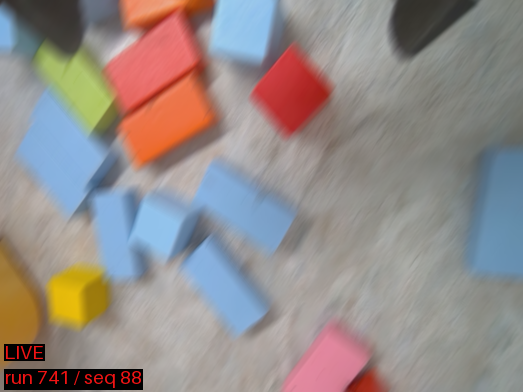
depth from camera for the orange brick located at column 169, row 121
19.6cm.
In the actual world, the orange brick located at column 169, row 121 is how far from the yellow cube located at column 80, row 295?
12.6cm.
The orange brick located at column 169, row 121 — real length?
5.9cm.
